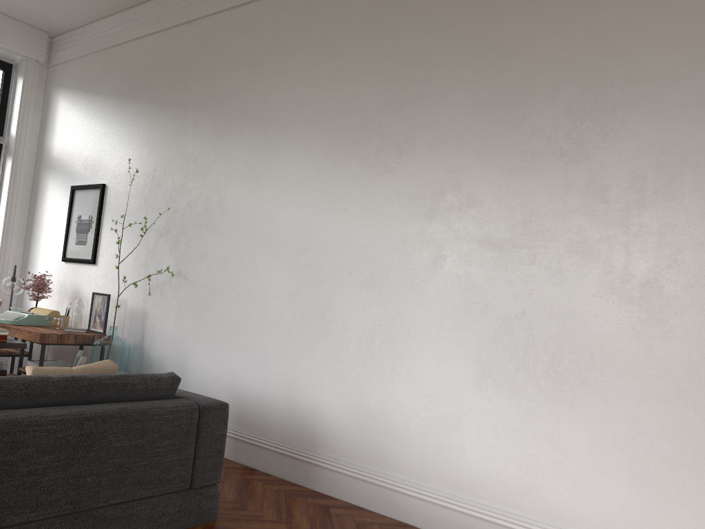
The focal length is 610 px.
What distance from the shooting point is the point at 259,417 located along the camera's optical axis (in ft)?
14.7

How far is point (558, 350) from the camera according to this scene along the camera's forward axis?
3219 millimetres

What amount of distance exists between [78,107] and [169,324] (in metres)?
3.00

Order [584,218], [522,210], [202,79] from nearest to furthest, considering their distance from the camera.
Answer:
[584,218] → [522,210] → [202,79]

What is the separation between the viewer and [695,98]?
2942 mm

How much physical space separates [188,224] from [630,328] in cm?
363

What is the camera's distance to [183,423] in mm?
3144

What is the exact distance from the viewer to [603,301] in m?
3.10

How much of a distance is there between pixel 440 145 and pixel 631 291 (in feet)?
4.72

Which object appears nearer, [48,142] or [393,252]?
[393,252]

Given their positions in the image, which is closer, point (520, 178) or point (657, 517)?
point (657, 517)

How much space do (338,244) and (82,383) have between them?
1.92m

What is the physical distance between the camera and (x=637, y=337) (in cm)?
299

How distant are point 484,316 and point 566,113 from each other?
1.20m

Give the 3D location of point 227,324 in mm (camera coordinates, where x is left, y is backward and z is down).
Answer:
(986, -4817, 365)

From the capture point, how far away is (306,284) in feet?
14.3

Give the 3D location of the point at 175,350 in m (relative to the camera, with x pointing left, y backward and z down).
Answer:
(1.50, -5.18, 0.62)

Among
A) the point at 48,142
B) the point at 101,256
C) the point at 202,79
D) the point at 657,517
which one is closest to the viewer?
the point at 657,517

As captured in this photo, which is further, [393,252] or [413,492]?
[393,252]

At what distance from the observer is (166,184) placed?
217 inches

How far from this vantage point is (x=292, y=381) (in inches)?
171

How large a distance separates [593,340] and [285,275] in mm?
2228

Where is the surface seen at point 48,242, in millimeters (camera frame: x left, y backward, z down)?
(3358, -6743, -387)
